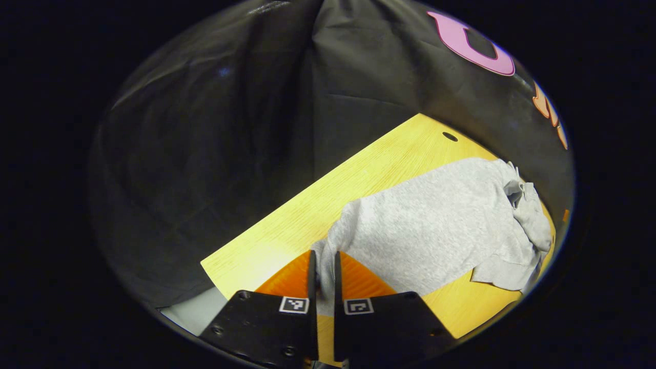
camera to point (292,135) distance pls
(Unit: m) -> I'd estimate 0.561 metres.
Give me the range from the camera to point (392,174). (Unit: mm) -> About 233 millimetres.
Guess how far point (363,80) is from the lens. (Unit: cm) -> The camera is 43.7 centimetres from point (363,80).
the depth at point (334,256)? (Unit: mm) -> Approximately 121 millimetres.
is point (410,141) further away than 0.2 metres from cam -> yes
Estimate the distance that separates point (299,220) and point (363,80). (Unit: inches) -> The distance is about 21.4 inches.
